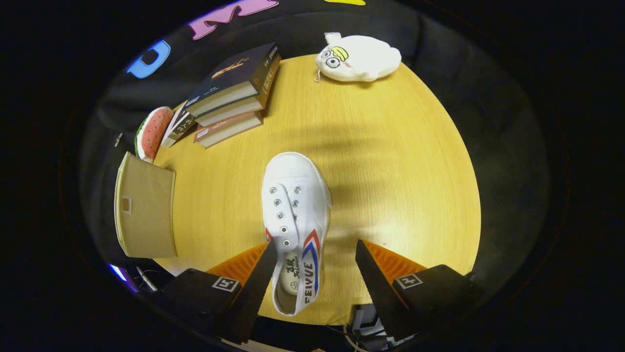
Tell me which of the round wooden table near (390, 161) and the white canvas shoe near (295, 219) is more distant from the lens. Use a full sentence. Comparing how far the round wooden table near (390, 161) and the white canvas shoe near (295, 219) are from the camera, the farther is the round wooden table.
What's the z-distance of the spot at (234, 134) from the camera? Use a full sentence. The spot at (234, 134) is at a depth of 12.2 inches.
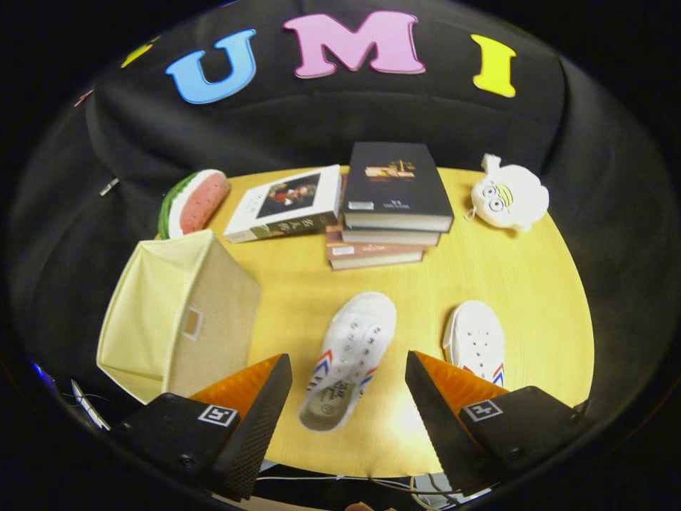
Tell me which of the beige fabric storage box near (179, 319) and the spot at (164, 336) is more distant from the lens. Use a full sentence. Comparing how far the beige fabric storage box near (179, 319) and the spot at (164, 336) are from the camera, the farther is the spot at (164, 336).
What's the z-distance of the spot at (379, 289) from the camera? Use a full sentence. The spot at (379, 289) is at a depth of 15.2 inches.
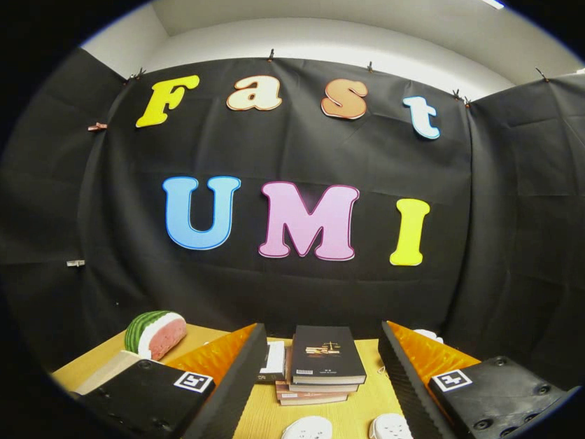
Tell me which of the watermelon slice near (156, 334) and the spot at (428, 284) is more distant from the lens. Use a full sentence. Comparing how far the watermelon slice near (156, 334) and the spot at (428, 284) are from the camera, the farther is the spot at (428, 284).
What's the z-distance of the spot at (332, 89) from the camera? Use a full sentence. The spot at (332, 89) is at a depth of 36.0 inches.
